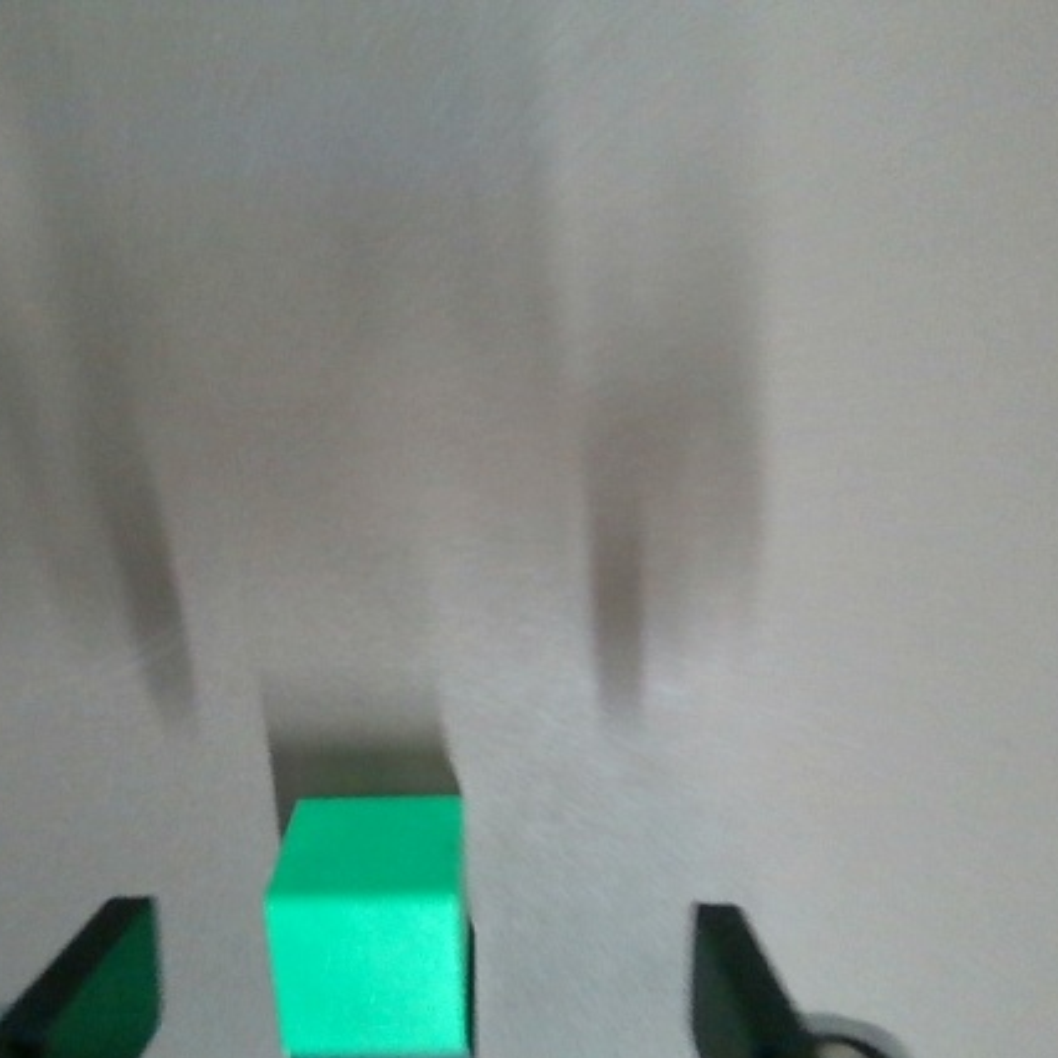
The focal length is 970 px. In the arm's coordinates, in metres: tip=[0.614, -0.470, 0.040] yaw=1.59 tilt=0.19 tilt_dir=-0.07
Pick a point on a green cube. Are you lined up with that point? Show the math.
Green cube: pixel (366, 920)
Where the gripper would land: (427, 964)
Offset right in the image ≈ -0.010 m
Offset up in the image ≈ 0.009 m
Image right, in the arm's axes = (cos(yaw), sin(yaw)) = (cos(1.59), sin(1.59)) = (-0.019, 1.000)
Image up, in the arm's axes = (-sin(yaw), cos(yaw)) = (-1.000, -0.019)
Move = offset right · image right + offset up · image up = -0.010 · (-0.019, 1.000) + 0.009 · (-1.000, -0.019) = (-0.009, -0.010) m
New position = tip + move = (0.614, -0.470) + (-0.009, -0.010) = (0.605, -0.480) m
Distance to move = √((-0.009)² + (-0.010)²) = 0.013 m
Lined up (within 0.02 m)? 0.013 < 0.02, so yes
